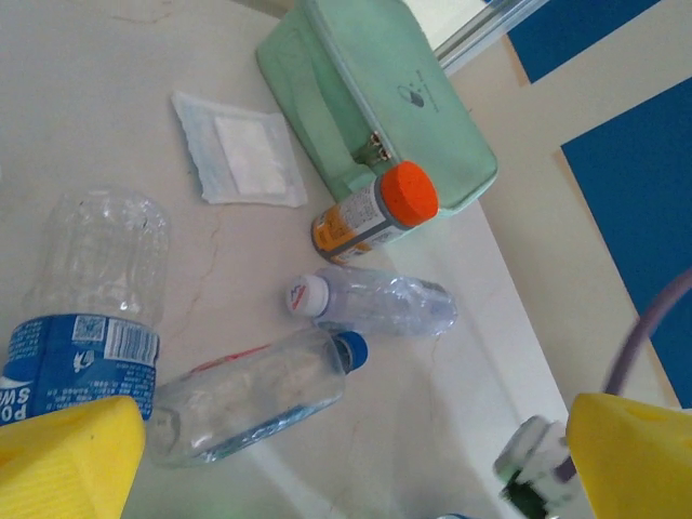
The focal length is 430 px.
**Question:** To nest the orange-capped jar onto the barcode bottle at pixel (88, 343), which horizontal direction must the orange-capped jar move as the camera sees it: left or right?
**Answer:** left

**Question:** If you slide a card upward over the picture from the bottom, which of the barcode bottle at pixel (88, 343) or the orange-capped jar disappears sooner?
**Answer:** the barcode bottle

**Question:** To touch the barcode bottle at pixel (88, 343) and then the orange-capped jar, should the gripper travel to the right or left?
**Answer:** right

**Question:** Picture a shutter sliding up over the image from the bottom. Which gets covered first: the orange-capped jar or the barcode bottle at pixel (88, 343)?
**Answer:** the barcode bottle

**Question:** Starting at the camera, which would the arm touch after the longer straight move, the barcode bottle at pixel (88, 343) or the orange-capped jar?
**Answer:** the orange-capped jar

